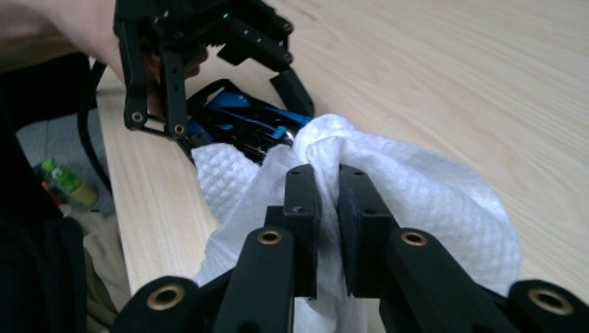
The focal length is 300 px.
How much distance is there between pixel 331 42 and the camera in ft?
1.085

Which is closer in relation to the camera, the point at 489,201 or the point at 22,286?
the point at 489,201

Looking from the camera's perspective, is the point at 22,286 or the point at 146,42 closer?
the point at 146,42

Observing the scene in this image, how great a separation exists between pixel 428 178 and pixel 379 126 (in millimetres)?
134

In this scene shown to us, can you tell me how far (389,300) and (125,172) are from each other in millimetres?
229

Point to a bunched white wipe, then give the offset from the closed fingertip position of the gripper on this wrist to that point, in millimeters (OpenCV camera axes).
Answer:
(424, 201), offset (33, 5, -14)

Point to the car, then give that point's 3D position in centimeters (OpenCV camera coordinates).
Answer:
(243, 115), at (-3.6, -3.6, 21.4)

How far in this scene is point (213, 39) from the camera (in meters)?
0.194

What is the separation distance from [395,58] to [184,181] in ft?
0.747

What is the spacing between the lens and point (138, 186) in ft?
0.736

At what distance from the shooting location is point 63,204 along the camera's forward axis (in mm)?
1034

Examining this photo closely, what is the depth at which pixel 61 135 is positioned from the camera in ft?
4.330

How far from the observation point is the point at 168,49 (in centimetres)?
17.3

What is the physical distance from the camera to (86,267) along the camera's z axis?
283 mm

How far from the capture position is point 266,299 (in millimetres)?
50

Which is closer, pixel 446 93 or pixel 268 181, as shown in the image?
pixel 268 181

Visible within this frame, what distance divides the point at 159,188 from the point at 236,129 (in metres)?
0.074

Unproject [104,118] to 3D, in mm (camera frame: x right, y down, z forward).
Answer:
(-180, -45, 285)

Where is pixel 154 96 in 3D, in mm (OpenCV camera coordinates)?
(-83, -42, 179)
